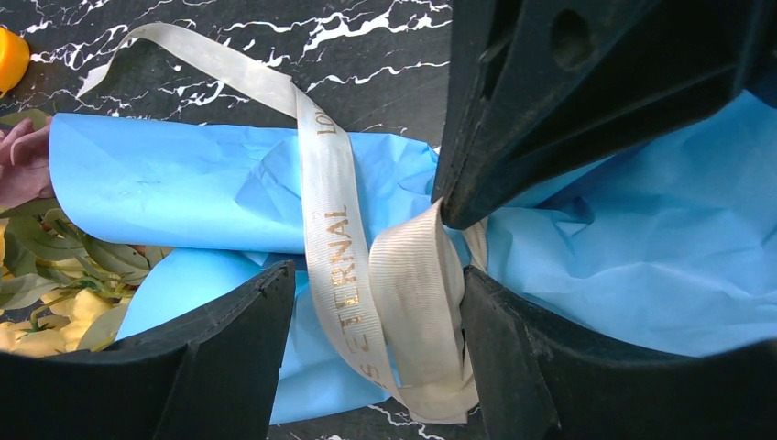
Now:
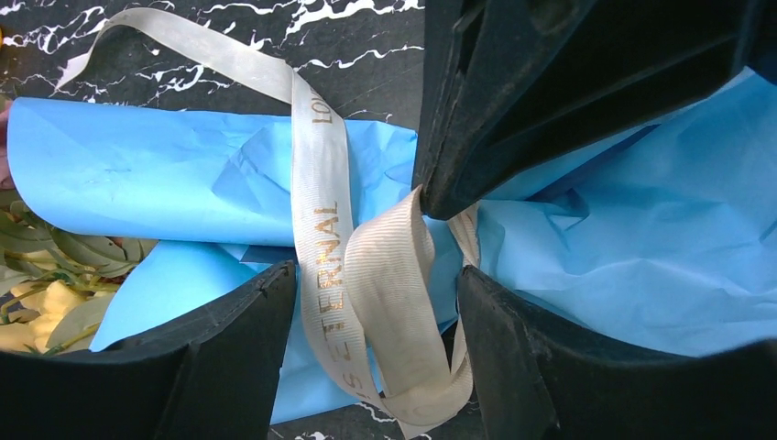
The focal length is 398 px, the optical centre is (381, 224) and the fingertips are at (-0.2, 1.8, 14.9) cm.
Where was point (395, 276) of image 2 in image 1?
[417, 283]
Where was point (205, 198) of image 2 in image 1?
[230, 208]
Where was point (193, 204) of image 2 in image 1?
[218, 214]
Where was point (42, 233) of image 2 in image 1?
[71, 242]
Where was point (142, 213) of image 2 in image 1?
[171, 222]
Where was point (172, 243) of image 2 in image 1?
[191, 250]
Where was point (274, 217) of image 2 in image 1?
[293, 225]
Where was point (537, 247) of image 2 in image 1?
[543, 251]
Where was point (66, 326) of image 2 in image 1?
[94, 332]
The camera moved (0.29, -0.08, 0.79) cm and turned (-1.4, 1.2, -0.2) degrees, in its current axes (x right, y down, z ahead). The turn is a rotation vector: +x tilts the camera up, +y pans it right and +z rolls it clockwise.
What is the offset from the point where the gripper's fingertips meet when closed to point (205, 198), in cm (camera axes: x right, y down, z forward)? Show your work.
Match in image 1: (230, 208)
Lens distortion: small
With the camera's turn undone = (230, 208) rotated by (1.4, -1.2, 0.2) degrees = (220, 198)
Shift in x = 220 − 205 = 15 px
Pixels from centre = 220 − 381 = -161 px
Depth = (focal length × move right − pixels from centre × move ahead) / shift = (398 × 0.29 − (-161) × 0.79) / 15 = (115.42 − (-127.19)) / 15 = 242.61 / 15 = 16.2 cm
Right of the camera = (x − centre x) × depth / focal length = (205 − 381) × 16.2 / 398 = -7.2 cm
Down from the camera = (y − centre y) × depth / focal length = (198 − 224) × 16.2 / 398 = -1.1 cm
From the fingertips = (right, down, depth) − fingertips = (-7.2, -1.1, 16.2) − (-0.2, 1.8, 14.9) = (-7.0, -2.9, 1.3) cm
Between the fingers? no
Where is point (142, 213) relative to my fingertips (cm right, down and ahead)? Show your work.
Match in image 1: (171, 222)
Lens distortion: small
With the camera's turn undone = (171, 222) rotated by (1.4, -1.2, 0.2) degrees = (160, 211)
Shift in x = 160 − 142 = 18 px
Pixels from centre = 160 − 381 = -221 px
Depth = (focal length × move right − pixels from centre × move ahead) / shift = (398 × 0.29 − (-221) × 0.79) / 18 = (115.42 − (-174.59)) / 18 = 290.01 / 18 = 16.1 cm
Right of the camera = (x − centre x) × depth / focal length = (142 − 381) × 16.1 / 398 = -9.7 cm
Down from the camera = (y − centre y) × depth / focal length = (213 − 224) × 16.1 / 398 = -0.4 cm
From the fingertips = (right, down, depth) − fingertips = (-9.7, -0.4, 16.1) − (-0.2, 1.8, 14.9) = (-9.5, -2.2, 1.2) cm
Between the fingers? no
